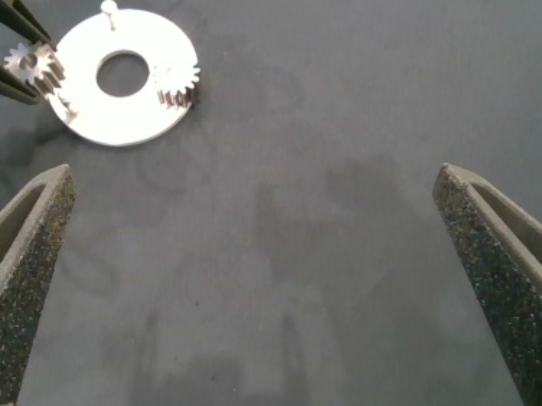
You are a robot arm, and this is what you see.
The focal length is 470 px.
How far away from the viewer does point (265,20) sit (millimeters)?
approx. 450 millimeters
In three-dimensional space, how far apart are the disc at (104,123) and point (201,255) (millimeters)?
approx. 145 millimeters
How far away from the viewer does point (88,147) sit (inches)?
approx. 15.6 inches
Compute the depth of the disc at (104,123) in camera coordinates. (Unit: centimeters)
approx. 39.6 centimeters
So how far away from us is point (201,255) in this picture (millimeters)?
approx. 379 millimeters
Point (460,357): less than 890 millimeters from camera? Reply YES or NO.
YES
